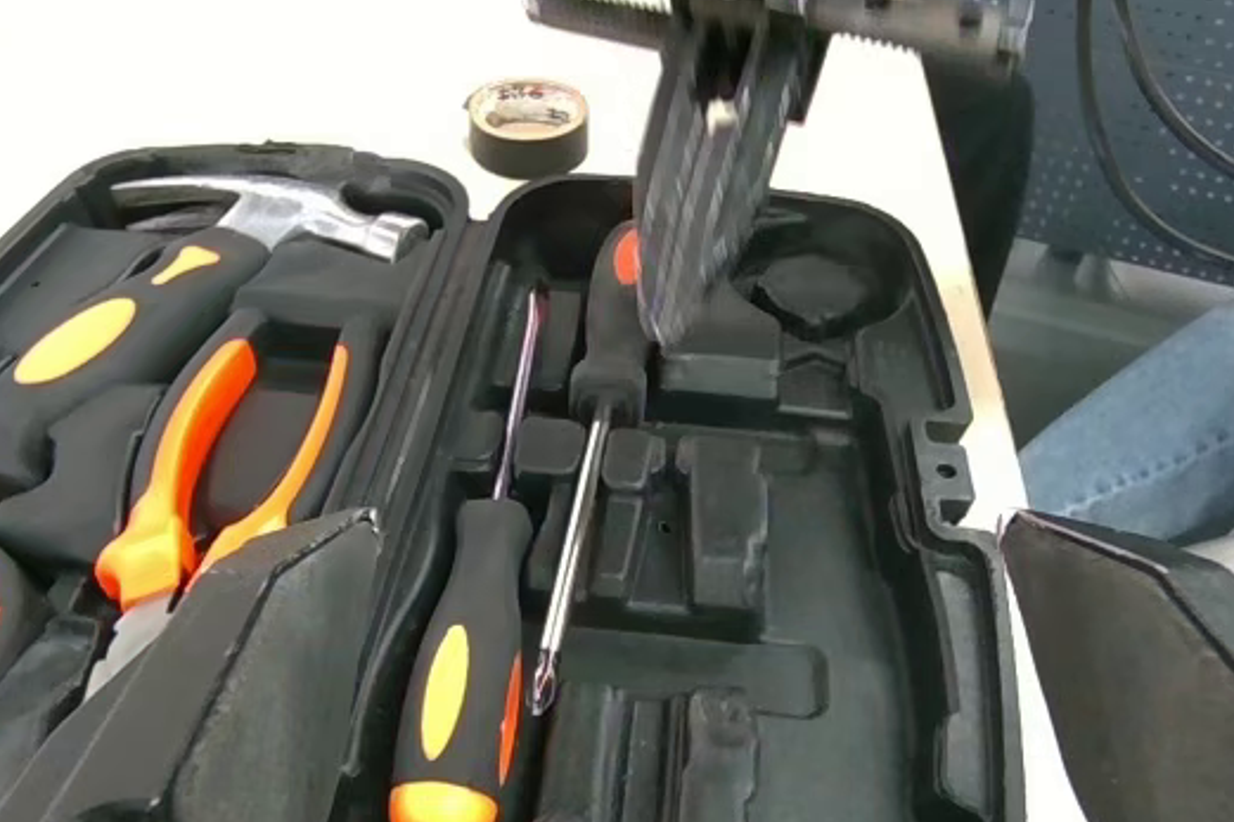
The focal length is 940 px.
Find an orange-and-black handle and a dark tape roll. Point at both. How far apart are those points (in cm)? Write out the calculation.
Orange-and-black handle: pixel (455, 709), depth ≈ 19.4 cm
Dark tape roll: pixel (529, 119), depth ≈ 37.7 cm
Difference in the image plane ≈ 19.5 cm
Depth difference = 37.7 − 19.4 = 18.3 cm
Total distance = √(difference in the image plane² + depth difference²) = √(19.5² + 18.3²) = 26.7 cm
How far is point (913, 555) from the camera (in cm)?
22.9
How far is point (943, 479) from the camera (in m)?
0.234
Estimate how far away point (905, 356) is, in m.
0.271
